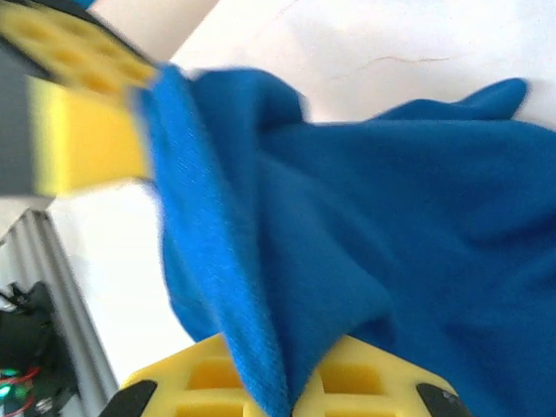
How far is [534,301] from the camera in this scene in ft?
0.70

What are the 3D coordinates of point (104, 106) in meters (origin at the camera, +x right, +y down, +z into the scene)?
(-0.048, -0.028, 0.108)

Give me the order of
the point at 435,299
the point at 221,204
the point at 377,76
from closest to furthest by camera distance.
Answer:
the point at 221,204 → the point at 435,299 → the point at 377,76

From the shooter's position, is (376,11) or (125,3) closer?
(376,11)

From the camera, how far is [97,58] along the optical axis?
12.3cm

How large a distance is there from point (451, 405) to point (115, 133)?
104mm

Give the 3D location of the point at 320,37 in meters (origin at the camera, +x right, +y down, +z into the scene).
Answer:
(0.051, -0.202, 0.461)

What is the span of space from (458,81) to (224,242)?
1.056ft

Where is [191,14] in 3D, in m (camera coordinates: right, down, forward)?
(-0.159, -0.358, 0.717)

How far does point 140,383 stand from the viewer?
0.209 feet

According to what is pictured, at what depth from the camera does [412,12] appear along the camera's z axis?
0.40 metres

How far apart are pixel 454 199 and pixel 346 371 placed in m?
0.19

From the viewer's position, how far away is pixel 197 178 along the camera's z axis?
7.7 centimetres

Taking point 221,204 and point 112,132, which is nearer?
point 221,204

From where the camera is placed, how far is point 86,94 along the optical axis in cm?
10.7

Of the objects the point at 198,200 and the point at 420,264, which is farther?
the point at 420,264

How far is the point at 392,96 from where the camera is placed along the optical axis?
1.178 ft

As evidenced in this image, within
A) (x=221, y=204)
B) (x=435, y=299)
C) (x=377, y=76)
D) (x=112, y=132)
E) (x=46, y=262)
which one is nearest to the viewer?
(x=221, y=204)

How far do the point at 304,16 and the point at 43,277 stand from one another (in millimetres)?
502

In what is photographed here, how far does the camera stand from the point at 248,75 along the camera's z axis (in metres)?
0.11

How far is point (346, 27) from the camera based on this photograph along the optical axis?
44.3 cm

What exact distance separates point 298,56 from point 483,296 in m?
0.35

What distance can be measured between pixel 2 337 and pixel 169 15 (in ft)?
1.85
